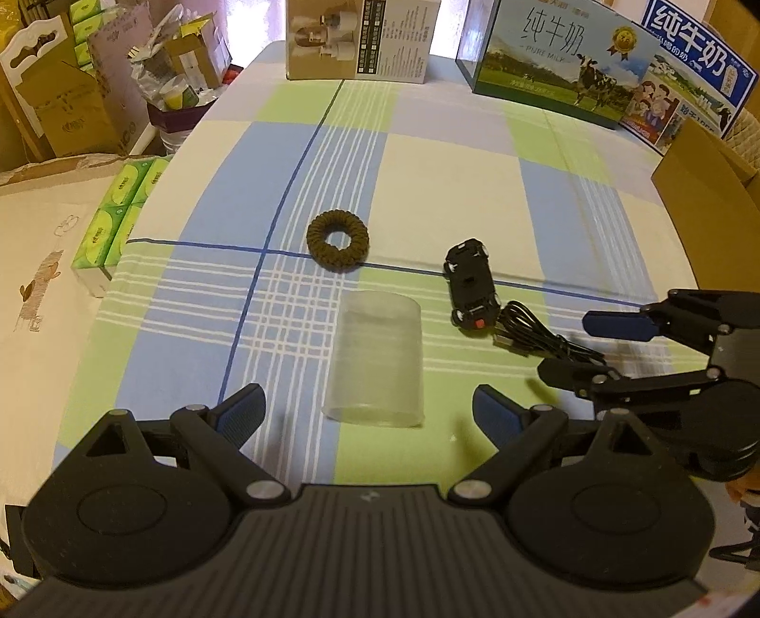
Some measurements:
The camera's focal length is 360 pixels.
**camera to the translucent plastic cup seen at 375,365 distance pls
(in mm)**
The camera is 217 mm from the translucent plastic cup seen at 375,365.

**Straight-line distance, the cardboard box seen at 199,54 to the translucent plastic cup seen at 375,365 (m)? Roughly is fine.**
It comes to 0.92 m.

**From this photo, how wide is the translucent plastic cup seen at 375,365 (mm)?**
Somewhere near 57 mm.

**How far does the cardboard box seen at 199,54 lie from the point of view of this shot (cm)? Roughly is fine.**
67 cm from the camera.

